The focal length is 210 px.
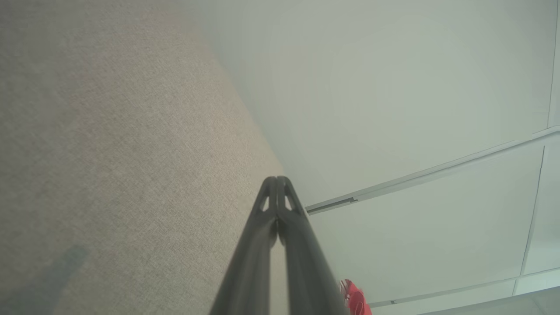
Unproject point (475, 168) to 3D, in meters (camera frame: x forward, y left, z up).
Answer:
(0.864, -0.816, -0.006)

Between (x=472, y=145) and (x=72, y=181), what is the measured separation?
112.3 cm

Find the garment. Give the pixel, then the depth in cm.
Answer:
[355,300], 59.8 cm

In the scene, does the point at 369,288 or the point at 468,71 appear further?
the point at 369,288

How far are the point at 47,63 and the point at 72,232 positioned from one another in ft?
0.39

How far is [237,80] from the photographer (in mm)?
737

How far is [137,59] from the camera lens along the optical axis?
21.5 centimetres

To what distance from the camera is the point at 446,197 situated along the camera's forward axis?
95.1 centimetres

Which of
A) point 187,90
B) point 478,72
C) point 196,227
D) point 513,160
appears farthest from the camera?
point 513,160

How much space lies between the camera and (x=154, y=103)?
21.6 centimetres

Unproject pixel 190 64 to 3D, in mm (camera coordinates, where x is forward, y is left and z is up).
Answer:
(309, 131, 150)

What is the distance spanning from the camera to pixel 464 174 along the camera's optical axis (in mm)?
883

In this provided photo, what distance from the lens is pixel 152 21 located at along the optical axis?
26.2cm

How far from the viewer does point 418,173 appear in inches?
35.56

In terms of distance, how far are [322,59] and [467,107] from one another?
548 millimetres

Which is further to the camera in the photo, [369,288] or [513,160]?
[369,288]

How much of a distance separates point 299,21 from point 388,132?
0.51m

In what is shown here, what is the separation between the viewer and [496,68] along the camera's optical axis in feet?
2.15
